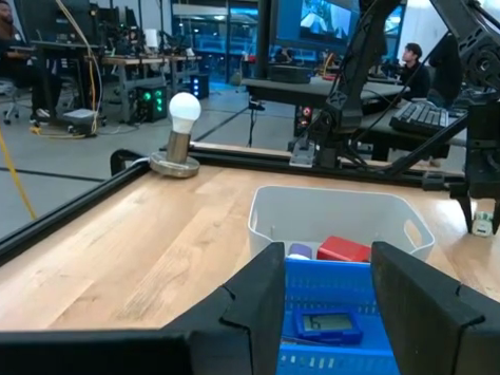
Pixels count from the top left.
Relative to the red block near x=340, y=249, is a rightward gripper move in the camera view a move toward or away from it?
Toward
Would turning the camera to the right make the red block near x=340, y=249 drift toward the edge of the frame?
No
Would a gripper nudging the blue tray near x=326, y=284 straight to the image's closest side edge push it right or left?
Right
